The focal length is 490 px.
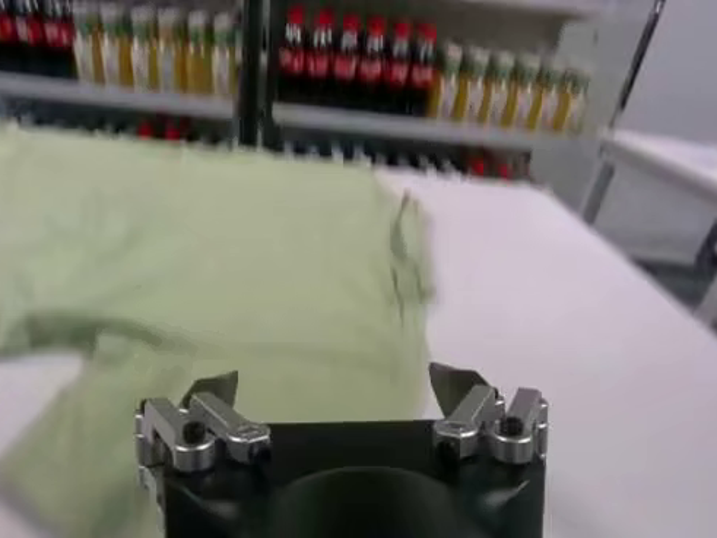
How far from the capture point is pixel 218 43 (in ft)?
4.027

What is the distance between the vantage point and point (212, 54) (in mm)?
1234

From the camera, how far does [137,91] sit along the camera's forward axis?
48.45 inches

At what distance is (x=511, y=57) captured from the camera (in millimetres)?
1313

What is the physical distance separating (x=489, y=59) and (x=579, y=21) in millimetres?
237

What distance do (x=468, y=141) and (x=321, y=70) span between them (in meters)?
0.457

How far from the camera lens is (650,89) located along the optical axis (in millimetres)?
1977

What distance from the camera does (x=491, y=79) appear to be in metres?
1.324

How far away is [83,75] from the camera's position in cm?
120.7

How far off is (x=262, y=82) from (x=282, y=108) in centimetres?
8.4

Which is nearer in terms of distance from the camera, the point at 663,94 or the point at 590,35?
the point at 590,35

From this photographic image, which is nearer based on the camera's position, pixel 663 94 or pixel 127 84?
pixel 127 84

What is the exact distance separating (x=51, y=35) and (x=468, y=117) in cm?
109.8

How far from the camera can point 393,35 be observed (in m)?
1.245

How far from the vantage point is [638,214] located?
2.277 m

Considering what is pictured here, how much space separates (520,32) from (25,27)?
1.259m

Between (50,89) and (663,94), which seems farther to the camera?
(663,94)

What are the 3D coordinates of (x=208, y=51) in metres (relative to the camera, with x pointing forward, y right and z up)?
(1.230, -0.391, 0.560)

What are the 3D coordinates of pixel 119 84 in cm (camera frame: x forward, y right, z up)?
(122.4, -62.7, 48.3)

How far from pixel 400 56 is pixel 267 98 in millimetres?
359

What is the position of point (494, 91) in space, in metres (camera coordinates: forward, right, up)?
(1.325, 0.360, 0.474)
